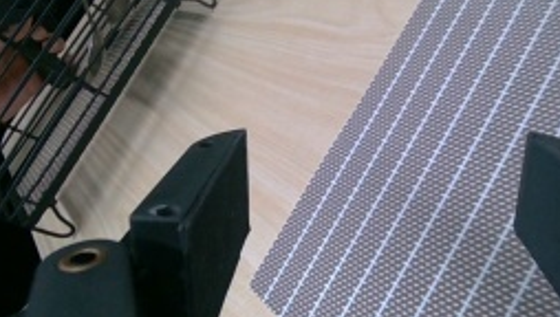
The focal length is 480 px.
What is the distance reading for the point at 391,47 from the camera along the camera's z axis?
215 mm

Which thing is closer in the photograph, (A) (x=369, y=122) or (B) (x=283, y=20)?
(A) (x=369, y=122)

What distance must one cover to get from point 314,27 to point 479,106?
0.121 metres

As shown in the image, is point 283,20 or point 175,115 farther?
point 175,115

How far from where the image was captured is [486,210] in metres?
0.153

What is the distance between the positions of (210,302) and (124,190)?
0.268 metres

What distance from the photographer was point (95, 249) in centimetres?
7.2

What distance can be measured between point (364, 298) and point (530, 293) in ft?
0.190

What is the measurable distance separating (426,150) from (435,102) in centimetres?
2.1

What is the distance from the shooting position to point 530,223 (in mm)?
92

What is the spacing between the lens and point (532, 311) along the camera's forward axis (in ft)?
0.432

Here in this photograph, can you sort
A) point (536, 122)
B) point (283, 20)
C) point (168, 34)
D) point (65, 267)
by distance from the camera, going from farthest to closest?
point (168, 34)
point (283, 20)
point (536, 122)
point (65, 267)

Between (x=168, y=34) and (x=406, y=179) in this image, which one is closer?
(x=406, y=179)

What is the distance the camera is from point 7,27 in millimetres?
435

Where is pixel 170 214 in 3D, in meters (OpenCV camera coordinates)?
(-0.016, 0.008, 0.074)

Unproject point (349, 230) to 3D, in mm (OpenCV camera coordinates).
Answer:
(28, 28, 190)

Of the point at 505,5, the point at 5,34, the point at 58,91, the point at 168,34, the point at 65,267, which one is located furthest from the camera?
the point at 58,91

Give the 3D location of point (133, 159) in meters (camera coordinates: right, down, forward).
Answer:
(-0.100, 0.000, 0.345)

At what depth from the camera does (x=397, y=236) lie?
0.173 m

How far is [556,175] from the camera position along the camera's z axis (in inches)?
3.18

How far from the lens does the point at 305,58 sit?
10.12 inches

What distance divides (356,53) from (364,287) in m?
0.113
